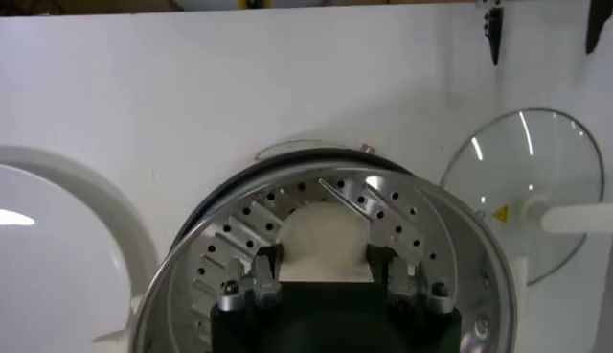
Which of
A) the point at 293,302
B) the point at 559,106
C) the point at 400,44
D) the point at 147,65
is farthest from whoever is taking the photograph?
the point at 559,106

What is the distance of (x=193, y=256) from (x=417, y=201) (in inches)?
8.16

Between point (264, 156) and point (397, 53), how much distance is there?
0.22 meters

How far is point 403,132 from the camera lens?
1.439ft

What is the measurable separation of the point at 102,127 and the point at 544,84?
604 mm

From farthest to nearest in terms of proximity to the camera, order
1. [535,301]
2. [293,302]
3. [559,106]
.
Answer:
1. [535,301]
2. [559,106]
3. [293,302]

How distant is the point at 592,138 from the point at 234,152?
55.2 cm

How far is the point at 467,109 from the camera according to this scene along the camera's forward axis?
450 mm

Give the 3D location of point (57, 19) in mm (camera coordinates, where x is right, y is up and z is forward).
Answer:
(-275, 174, 343)

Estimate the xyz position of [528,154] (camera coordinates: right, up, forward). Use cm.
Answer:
(33.3, 3.9, 48.1)

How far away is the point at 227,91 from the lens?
0.39 meters

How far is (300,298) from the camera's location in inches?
5.94

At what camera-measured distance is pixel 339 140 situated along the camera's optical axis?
1.390 feet

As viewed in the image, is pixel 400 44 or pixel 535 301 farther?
pixel 535 301

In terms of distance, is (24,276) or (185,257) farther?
(24,276)

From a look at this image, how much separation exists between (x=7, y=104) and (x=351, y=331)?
0.44 metres

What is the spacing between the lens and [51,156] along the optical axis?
370mm

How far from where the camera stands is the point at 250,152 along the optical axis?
41.0 cm

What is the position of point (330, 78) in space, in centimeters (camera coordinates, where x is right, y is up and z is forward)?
(2.7, 13.1, 40.8)

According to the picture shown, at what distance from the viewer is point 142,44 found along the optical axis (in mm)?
363

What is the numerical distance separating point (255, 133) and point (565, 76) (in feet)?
1.52

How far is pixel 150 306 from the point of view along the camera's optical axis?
0.692ft

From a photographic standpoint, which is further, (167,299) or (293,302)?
(167,299)
